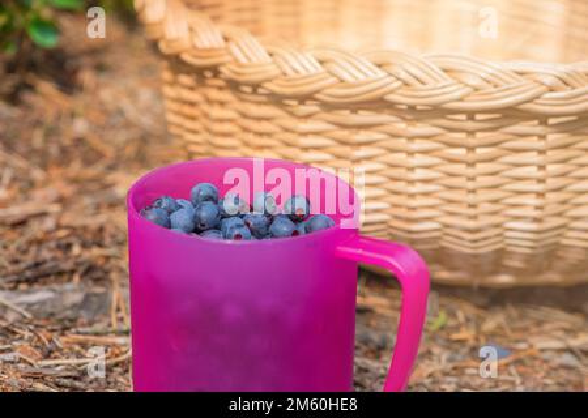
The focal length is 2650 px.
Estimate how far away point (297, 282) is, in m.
0.983
